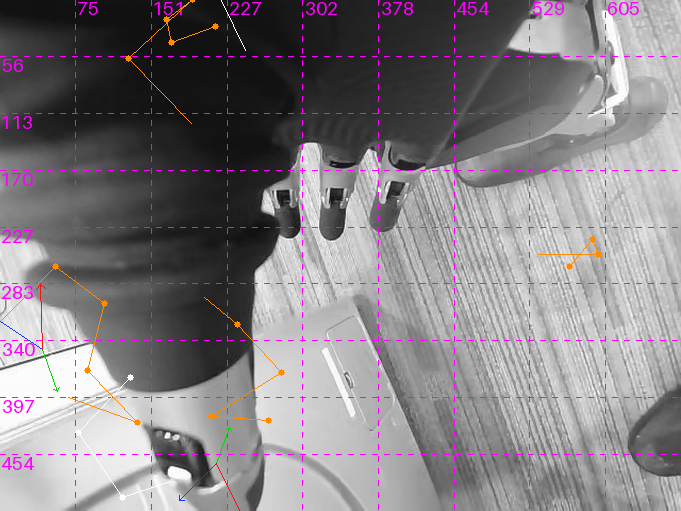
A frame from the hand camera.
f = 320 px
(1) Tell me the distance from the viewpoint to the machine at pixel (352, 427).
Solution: 15 in
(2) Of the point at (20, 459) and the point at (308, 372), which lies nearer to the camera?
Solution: the point at (20, 459)
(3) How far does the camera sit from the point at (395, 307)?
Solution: 19 in
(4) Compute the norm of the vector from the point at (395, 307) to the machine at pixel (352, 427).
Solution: 7 in
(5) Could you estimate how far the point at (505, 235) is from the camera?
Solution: 16 in
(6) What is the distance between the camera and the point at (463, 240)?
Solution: 17 in
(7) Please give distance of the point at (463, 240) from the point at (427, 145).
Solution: 14 in
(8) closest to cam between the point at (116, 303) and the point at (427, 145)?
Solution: the point at (116, 303)
